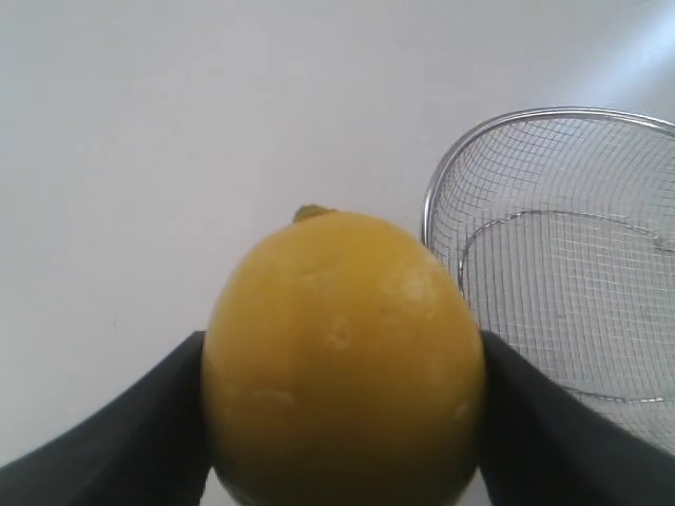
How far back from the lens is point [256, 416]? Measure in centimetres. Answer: Around 9.1 cm.
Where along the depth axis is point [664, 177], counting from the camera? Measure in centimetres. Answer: Roughly 41.1 cm.
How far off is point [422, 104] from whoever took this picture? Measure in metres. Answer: It's roughly 0.407 m from the lens.
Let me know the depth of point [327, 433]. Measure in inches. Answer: That's 3.5 in.
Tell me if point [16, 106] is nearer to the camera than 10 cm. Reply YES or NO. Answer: NO
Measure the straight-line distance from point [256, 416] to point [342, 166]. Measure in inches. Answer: The distance is about 11.1 in.
